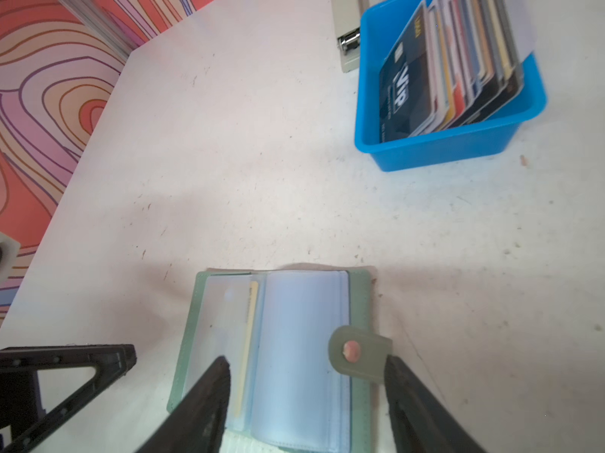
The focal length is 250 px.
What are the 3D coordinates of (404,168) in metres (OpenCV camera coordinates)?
(0.072, -0.038, 0.180)

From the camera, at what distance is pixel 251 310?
0.631 feet

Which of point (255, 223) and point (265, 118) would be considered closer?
point (255, 223)

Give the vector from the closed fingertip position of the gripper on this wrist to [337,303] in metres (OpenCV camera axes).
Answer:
(0.023, -0.003, 0.070)

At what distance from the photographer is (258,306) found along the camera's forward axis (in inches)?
7.51

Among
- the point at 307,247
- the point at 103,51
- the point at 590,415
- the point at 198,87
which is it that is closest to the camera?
the point at 590,415

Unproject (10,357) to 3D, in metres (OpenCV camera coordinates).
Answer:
(-0.152, 0.064, 0.132)

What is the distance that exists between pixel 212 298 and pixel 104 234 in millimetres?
251

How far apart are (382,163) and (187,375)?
0.21 m

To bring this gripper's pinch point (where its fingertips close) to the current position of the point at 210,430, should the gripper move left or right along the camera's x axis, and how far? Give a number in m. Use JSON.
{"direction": "left", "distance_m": 0.026}

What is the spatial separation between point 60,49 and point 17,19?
0.211 feet

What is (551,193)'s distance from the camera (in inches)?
5.51

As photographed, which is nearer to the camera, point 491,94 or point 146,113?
point 491,94

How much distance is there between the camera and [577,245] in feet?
0.42

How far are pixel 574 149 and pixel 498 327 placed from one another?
0.10 metres

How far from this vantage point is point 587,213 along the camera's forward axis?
13.0cm

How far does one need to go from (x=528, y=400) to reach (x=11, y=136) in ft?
2.52

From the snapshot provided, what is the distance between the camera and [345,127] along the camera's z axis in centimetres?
22.3

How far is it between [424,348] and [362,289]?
45 mm

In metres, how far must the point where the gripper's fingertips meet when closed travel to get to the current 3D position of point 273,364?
0.09

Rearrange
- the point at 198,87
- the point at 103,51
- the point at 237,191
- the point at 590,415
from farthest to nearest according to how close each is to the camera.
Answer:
the point at 103,51
the point at 198,87
the point at 237,191
the point at 590,415

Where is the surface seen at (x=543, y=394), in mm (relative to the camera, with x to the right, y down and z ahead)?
(111, 72, 116)

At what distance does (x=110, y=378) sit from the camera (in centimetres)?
15.3

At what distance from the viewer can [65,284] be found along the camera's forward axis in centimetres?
36.0

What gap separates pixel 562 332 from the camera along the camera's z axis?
0.12 meters

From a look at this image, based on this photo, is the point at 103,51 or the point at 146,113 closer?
the point at 146,113

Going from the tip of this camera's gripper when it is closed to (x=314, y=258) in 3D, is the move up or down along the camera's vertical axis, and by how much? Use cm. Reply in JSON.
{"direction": "up", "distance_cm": 2.8}
